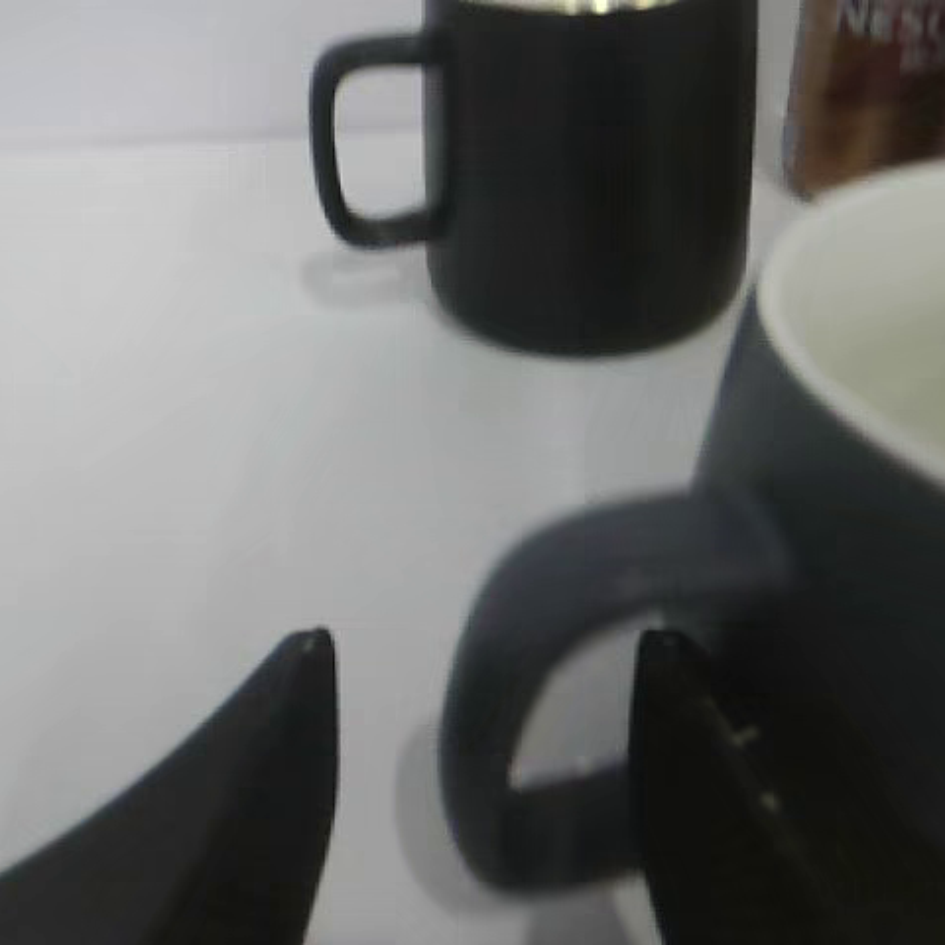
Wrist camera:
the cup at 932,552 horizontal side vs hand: Right
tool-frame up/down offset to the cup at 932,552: Up 37 mm
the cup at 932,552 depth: 83 mm
